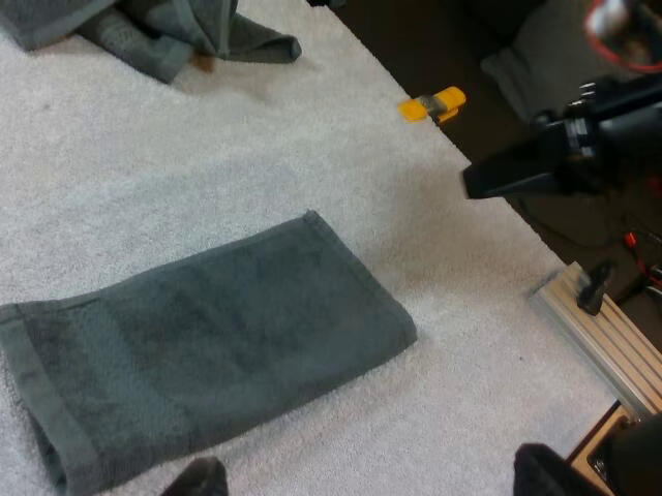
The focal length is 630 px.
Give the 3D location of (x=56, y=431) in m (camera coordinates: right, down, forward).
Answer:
(-0.163, 0.098, 0.361)

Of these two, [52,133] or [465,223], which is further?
[465,223]

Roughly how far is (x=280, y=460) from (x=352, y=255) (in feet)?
0.594

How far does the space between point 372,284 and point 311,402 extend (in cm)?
12.0

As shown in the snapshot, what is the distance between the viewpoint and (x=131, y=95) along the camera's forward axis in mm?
521

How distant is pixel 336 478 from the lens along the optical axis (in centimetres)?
42.6

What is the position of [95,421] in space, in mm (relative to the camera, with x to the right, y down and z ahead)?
(-145, 95, 373)

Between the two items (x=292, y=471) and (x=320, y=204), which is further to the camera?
(x=320, y=204)

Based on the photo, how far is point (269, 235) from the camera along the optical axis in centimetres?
49.9

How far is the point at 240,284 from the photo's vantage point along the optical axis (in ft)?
1.532

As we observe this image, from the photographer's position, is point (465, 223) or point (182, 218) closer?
point (182, 218)

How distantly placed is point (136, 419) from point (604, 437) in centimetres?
39.7

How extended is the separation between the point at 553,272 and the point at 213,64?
39.6 centimetres

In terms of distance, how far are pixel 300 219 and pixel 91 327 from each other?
7.37 inches

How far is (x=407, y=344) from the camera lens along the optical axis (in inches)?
20.02

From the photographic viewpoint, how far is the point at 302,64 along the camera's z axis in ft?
2.131

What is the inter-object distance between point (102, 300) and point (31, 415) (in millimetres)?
83

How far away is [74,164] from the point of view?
46.0 centimetres

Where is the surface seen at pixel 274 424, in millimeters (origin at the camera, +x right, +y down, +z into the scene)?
(-46, 112, 427)

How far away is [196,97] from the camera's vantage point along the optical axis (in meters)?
0.557

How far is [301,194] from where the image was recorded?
0.541m
